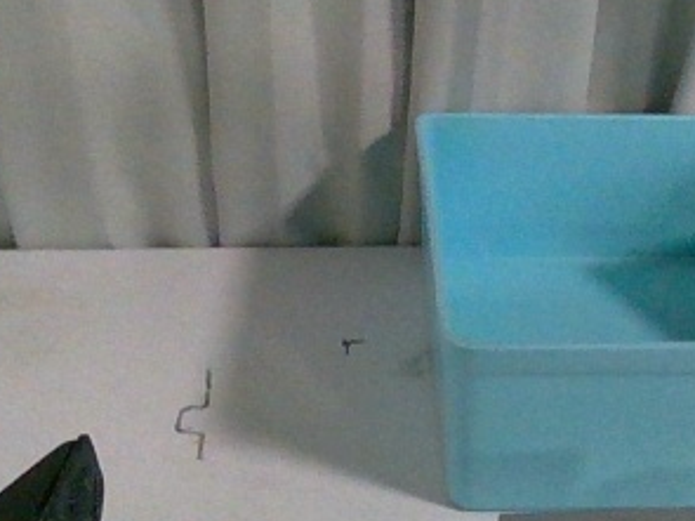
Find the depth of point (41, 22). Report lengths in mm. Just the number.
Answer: 544
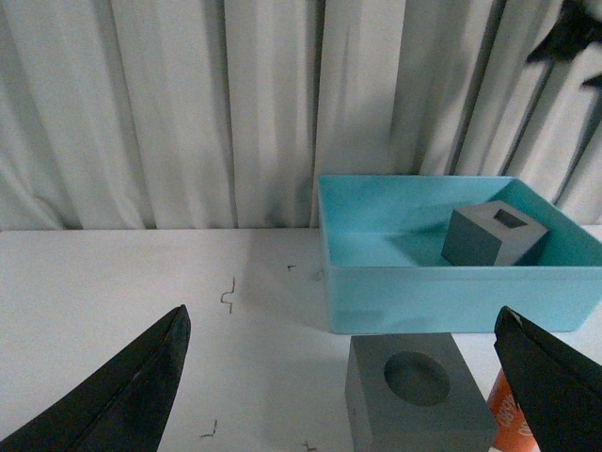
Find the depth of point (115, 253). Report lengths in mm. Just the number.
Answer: 569
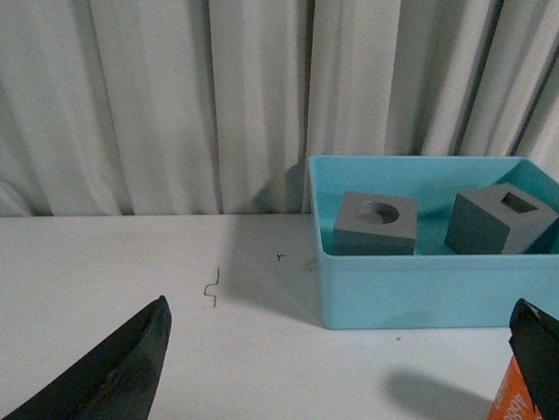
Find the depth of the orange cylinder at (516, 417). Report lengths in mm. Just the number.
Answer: 298
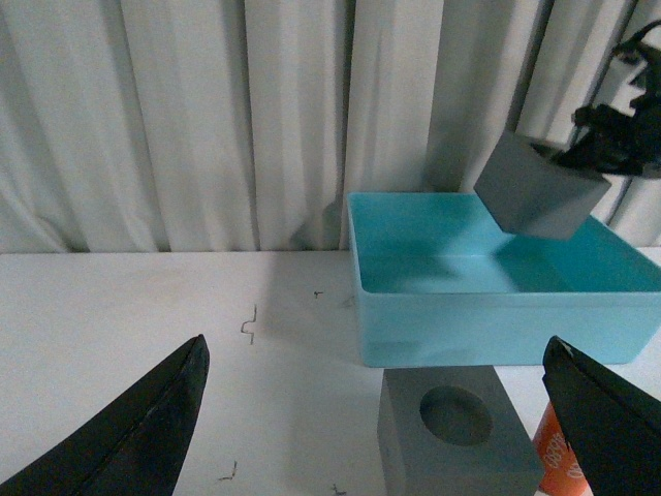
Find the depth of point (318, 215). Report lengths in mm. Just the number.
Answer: 601
